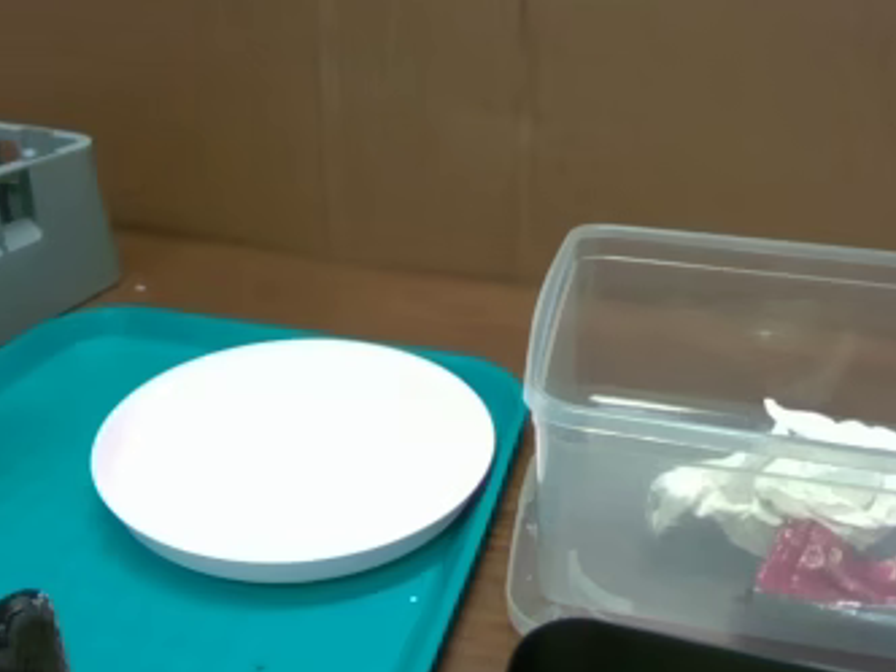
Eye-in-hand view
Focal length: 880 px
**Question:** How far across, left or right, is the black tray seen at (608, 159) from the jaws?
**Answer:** Not in this picture

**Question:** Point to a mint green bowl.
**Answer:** Not in the image

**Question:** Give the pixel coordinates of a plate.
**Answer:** (298, 457)

